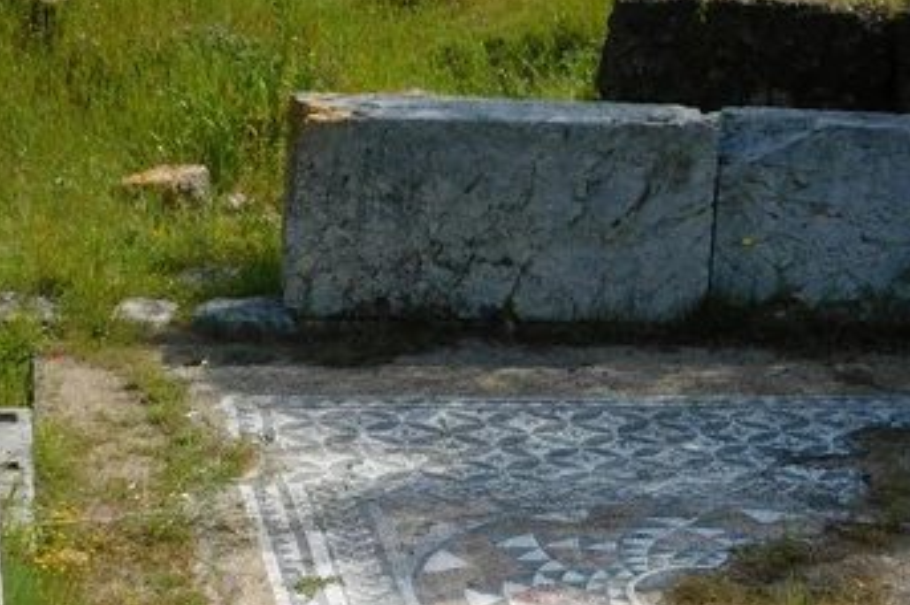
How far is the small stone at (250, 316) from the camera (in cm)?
793.8
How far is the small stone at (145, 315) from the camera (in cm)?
803.1
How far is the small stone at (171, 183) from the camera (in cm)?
918.0
